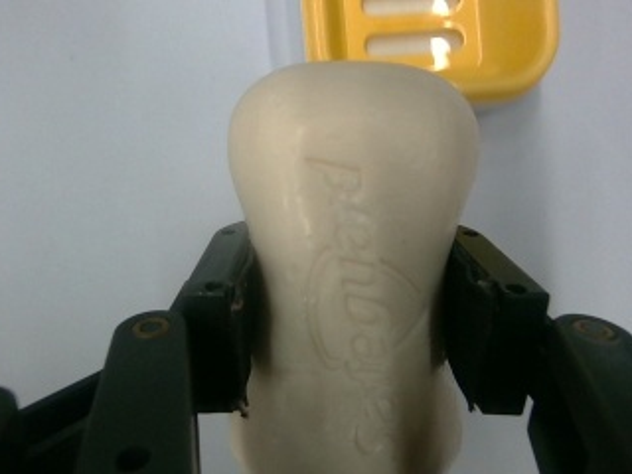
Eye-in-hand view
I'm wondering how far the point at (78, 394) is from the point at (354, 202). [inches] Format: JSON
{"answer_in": 2.0}
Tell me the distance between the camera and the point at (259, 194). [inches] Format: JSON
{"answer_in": 2.9}
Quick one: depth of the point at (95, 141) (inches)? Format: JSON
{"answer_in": 7.4}
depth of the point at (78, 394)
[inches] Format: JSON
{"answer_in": 2.5}
